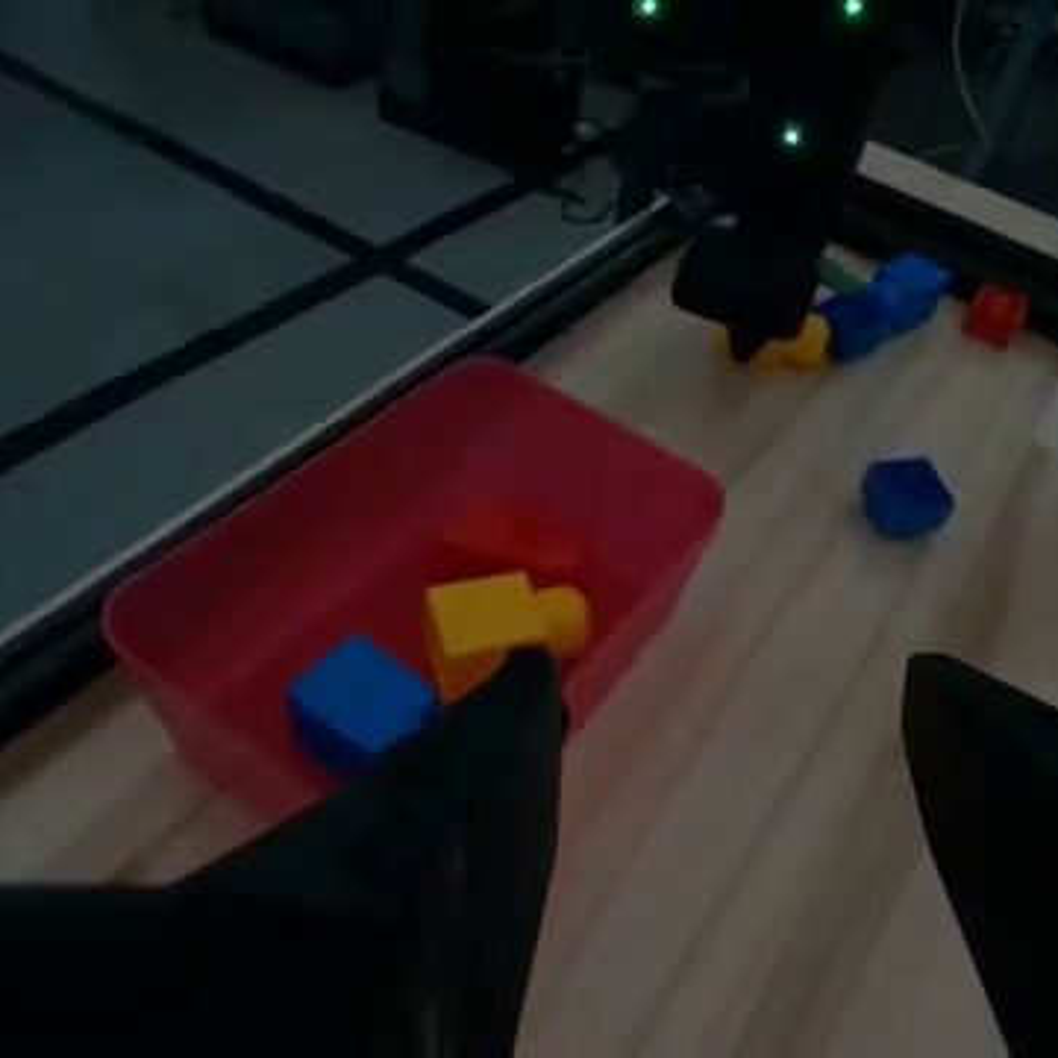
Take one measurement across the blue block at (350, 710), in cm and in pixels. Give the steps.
Physical span: about 4.0 cm
Opposite edges: (307, 748), (400, 667)
Apparent span = sqrt((400 - 307)^2 + (748 - 667)^2) = 123 px
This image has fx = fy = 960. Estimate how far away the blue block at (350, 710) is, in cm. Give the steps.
Depth = focal length * physical span / apparent span = 960 * 4.0 / 123 = 31.2 cm
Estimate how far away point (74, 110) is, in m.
2.294
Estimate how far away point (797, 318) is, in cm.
43.0
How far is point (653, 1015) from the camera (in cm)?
29.1
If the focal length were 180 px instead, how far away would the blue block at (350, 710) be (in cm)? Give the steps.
Depth = focal length * physical span / apparent span = 180 * 4.0 / 123 = 5.9 cm
